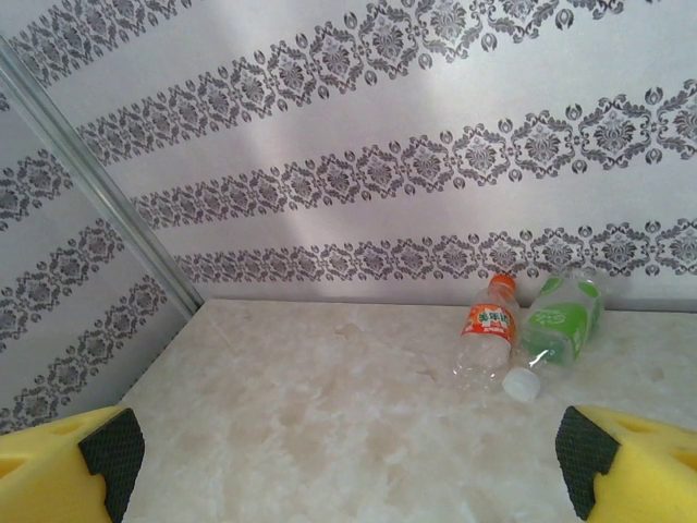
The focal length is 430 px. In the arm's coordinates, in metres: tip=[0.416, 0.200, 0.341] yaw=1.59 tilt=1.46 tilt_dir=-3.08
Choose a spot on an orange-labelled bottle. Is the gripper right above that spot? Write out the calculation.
Orange-labelled bottle: pixel (487, 340)
Spot straight below the gripper: below the image
Offset right in the image ≈ 0.049 m
Offset up in the image ≈ 0.274 m
Image right, in the arm's axes = (cos(yaw), sin(yaw)) = (cos(1.59), sin(1.59)) = (-0.019, 1.000)
Image up, in the arm's axes = (-sin(yaw), cos(yaw)) = (-1.000, -0.019)
Move = offset right * image right + offset up * image up = 0.049 * (-0.019, 1.000) + 0.274 * (-1.000, -0.019) = (-0.275, 0.044) m
New position = tip + move = (0.416, 0.200) + (-0.275, 0.044) = (0.141, 0.244) m
Distance to move = sqrt((-0.275)^2 + 0.044^2) = 0.278 m
Lined up (within 0.02 m)? 0.278 >= 0.02, so no
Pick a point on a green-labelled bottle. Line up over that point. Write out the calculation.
Green-labelled bottle: pixel (558, 319)
Spot straight below the gripper: below the image
Offset right in the image ≈ 0.121 m
Offset up in the image ≈ 0.270 m
Image right, in the arm's axes = (cos(yaw), sin(yaw)) = (cos(1.59), sin(1.59)) = (-0.019, 1.000)
Image up, in the arm's axes = (-sin(yaw), cos(yaw)) = (-1.000, -0.019)
Move = offset right * image right + offset up * image up = 0.121 * (-0.019, 1.000) + 0.270 * (-1.000, -0.019) = (-0.272, 0.116) m
New position = tip + move = (0.416, 0.200) + (-0.272, 0.116) = (0.144, 0.316) m
Distance to move = sqrt((-0.272)^2 + 0.116^2) = 0.296 m
Lined up before moving (within 0.02 m)? 0.296 >= 0.02, so no
